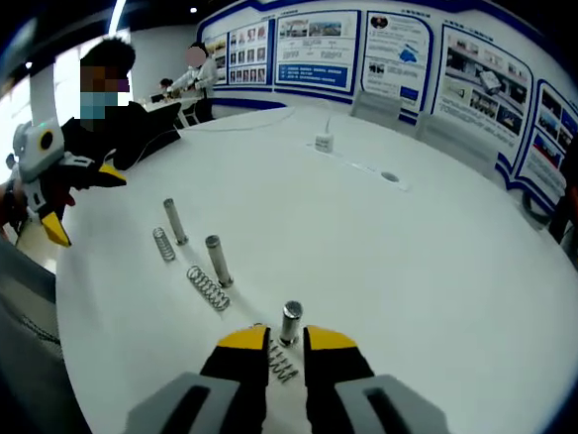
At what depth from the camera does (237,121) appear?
708mm

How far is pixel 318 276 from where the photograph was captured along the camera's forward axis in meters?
0.200

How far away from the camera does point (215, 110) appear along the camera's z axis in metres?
3.643

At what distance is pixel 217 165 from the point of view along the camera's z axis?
38.8 centimetres

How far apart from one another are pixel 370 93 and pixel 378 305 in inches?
77.58

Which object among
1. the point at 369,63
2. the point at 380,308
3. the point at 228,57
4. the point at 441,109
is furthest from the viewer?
the point at 228,57

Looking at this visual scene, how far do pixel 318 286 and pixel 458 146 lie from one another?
95.9cm

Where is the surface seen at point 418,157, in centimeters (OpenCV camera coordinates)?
(41.2, -19.7, 55.7)

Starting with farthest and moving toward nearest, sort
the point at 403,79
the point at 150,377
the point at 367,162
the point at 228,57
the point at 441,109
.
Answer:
the point at 228,57
the point at 403,79
the point at 441,109
the point at 367,162
the point at 150,377

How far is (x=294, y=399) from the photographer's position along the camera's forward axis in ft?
0.353

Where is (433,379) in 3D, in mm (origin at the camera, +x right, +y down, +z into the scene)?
(129, 141, 106)

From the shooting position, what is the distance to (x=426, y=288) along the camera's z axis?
0.614 ft

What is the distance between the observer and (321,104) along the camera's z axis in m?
2.183

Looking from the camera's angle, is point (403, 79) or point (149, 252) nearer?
point (149, 252)

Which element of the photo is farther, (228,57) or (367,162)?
(228,57)

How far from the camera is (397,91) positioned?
4.992ft

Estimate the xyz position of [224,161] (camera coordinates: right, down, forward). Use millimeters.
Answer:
(-133, -117, 408)

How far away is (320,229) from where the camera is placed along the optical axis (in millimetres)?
257

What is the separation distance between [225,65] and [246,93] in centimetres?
85.8

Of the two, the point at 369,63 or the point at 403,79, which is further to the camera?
the point at 369,63

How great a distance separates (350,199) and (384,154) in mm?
304

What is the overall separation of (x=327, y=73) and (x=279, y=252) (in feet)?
7.867

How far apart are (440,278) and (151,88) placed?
4.672m
